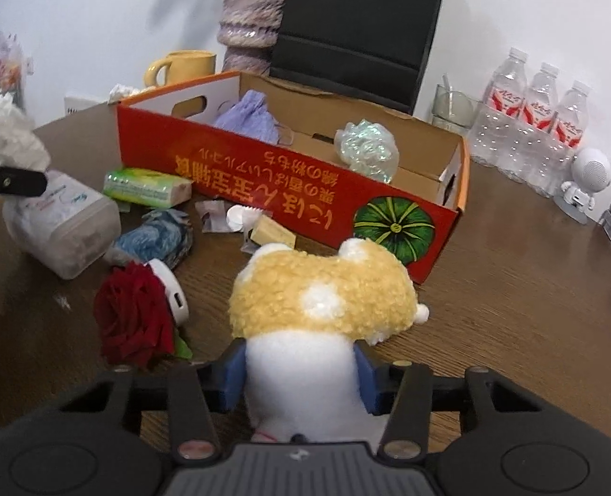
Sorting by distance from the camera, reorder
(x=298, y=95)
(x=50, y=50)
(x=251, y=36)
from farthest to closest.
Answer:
(x=50, y=50), (x=251, y=36), (x=298, y=95)

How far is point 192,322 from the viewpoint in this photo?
0.666 ft

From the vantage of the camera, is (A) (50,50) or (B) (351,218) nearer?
(B) (351,218)

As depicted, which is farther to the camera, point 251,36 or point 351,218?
point 251,36

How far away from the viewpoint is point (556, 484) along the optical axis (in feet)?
0.120

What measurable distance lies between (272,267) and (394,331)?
0.230ft

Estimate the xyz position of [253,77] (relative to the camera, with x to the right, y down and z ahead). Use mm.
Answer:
(-75, -248, 465)

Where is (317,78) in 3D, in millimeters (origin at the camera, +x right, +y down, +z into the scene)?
(20, -292, 555)

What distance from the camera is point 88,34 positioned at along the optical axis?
85.5cm

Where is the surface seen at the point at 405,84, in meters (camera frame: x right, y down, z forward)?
(0.158, -0.260, 0.498)

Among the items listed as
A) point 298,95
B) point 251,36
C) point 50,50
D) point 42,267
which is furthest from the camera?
point 50,50

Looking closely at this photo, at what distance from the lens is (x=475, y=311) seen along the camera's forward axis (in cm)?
25.6

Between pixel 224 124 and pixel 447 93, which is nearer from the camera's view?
pixel 224 124

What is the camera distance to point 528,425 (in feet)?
0.179

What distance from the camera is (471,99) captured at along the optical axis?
555 millimetres

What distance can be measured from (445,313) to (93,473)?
9.92 inches

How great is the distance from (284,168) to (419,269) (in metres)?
0.127

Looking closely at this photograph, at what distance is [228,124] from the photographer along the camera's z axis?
1.328 feet

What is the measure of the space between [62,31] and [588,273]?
1.636 meters

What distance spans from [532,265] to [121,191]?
1.365 ft

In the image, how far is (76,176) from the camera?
0.315 metres

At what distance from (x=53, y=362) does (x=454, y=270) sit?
1.036ft

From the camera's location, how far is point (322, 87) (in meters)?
0.559
